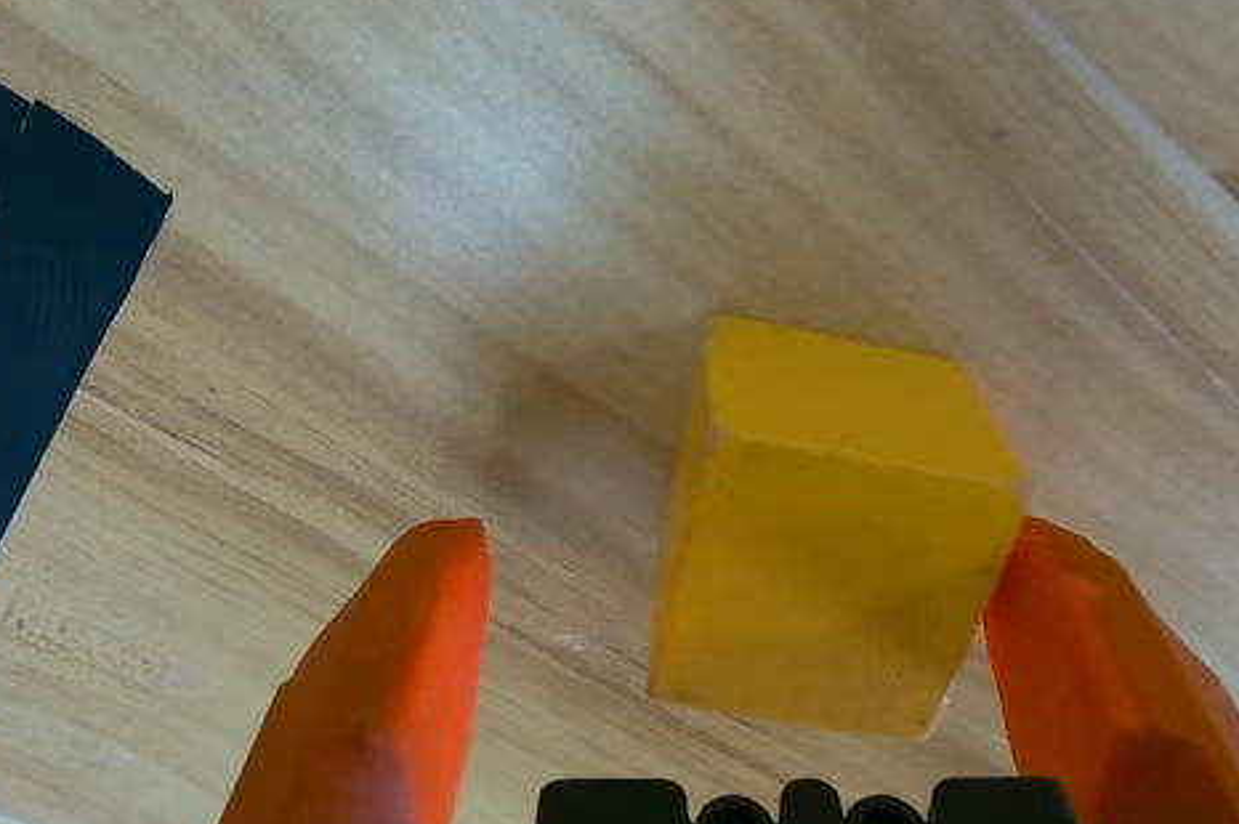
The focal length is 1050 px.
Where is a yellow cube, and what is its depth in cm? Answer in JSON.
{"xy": [846, 479], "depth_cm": 11.7}
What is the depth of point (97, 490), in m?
0.163
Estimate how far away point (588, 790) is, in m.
0.081
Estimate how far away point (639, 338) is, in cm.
15.2
